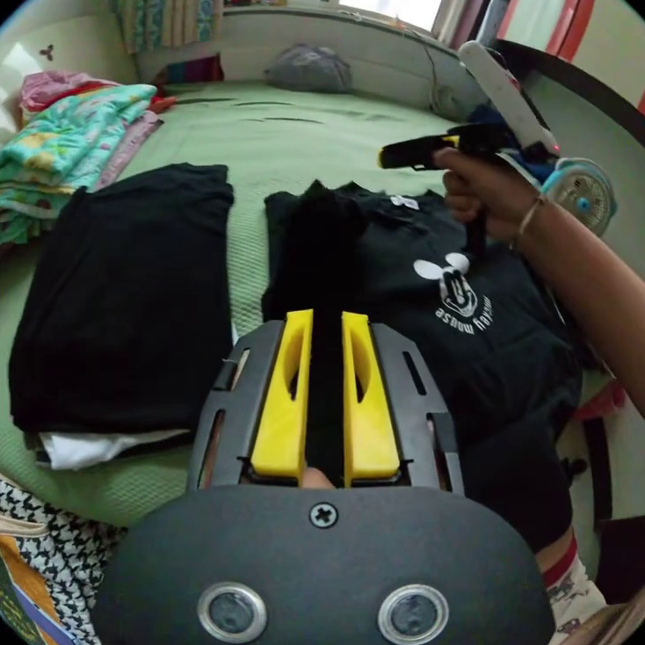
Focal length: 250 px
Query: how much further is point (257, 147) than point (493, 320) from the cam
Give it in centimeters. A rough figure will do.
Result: 18
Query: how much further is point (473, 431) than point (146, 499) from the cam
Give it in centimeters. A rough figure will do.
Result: 12
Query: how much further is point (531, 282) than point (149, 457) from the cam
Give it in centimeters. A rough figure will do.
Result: 27
